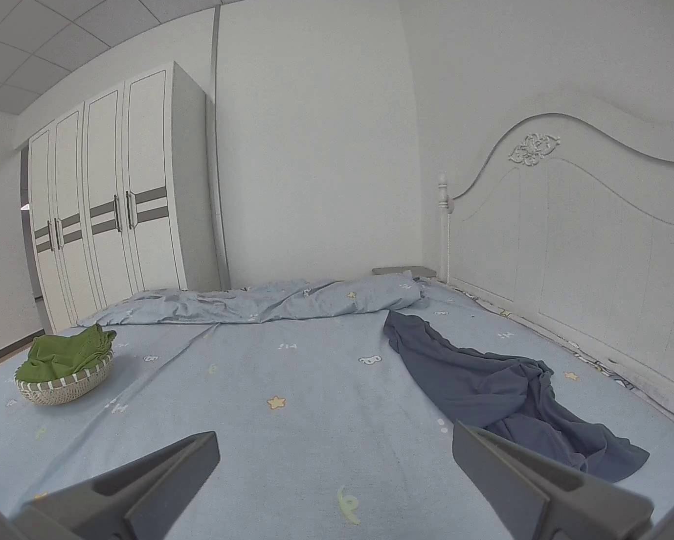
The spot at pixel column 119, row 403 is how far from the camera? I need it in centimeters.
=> Roughly 36.5 cm
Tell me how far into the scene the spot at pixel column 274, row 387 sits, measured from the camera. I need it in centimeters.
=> Roughly 45.5 cm
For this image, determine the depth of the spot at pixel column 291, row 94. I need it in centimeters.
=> Roughly 176.1 cm
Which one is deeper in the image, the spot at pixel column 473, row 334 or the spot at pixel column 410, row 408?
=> The spot at pixel column 473, row 334
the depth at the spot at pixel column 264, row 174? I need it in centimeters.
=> Roughly 183.9 cm
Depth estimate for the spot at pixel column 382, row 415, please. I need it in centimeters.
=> Roughly 36.3 cm
